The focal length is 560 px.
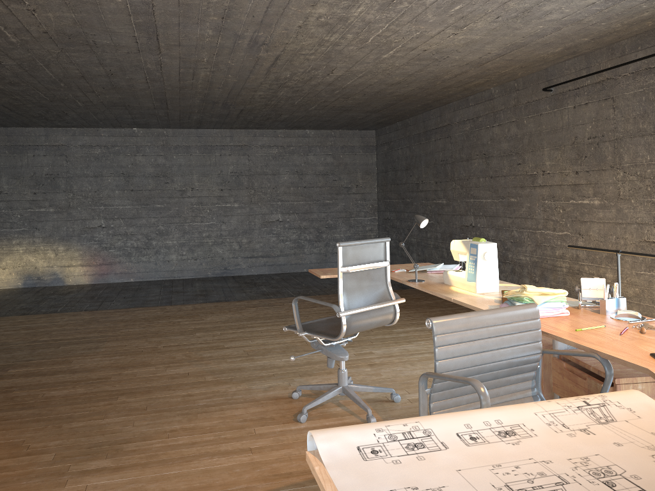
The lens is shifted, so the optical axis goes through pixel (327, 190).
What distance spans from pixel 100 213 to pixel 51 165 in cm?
110

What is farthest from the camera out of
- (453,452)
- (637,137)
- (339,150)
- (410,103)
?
(339,150)

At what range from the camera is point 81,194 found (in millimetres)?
9376

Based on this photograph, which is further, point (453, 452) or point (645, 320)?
point (645, 320)

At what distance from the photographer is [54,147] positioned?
9284 mm

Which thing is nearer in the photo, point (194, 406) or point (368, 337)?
point (194, 406)

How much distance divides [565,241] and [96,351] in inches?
173

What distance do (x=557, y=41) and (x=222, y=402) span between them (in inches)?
150

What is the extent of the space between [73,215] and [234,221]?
263cm

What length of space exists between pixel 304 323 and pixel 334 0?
2.05m

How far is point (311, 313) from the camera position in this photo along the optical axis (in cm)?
617

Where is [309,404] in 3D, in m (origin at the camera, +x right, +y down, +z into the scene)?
(-0.10, 1.22, 3.22)

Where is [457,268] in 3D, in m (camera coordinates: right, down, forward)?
(0.89, 0.54, 3.88)

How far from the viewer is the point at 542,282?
229 inches

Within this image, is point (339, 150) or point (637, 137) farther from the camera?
point (339, 150)

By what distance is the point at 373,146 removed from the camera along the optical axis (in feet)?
35.0

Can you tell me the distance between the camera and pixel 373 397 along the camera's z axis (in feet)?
11.6

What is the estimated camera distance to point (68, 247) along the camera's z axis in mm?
9308

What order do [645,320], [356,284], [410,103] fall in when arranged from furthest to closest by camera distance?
1. [410,103]
2. [356,284]
3. [645,320]

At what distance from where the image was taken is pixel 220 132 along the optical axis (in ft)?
32.7

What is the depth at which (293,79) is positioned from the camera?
5950 millimetres

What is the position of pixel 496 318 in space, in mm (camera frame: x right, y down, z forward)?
(585, 443, 1961)

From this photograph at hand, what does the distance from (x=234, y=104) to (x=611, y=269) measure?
482 cm
